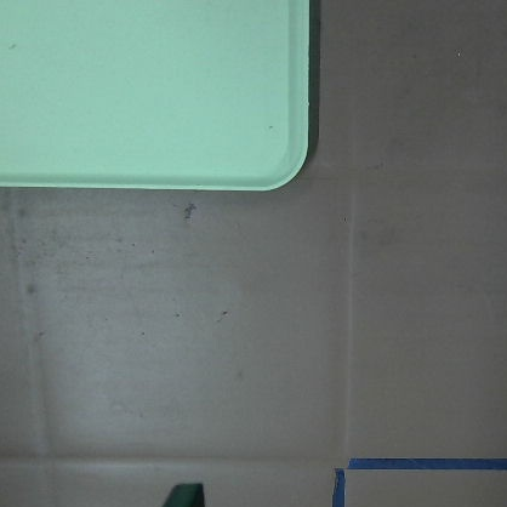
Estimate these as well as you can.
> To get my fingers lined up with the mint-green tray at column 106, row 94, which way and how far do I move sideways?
left 17.2 centimeters
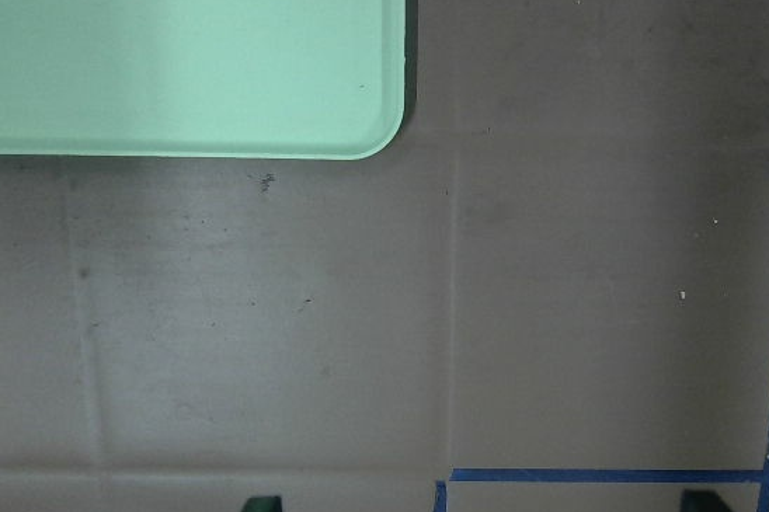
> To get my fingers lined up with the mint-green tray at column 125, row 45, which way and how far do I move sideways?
left 19.9 centimeters
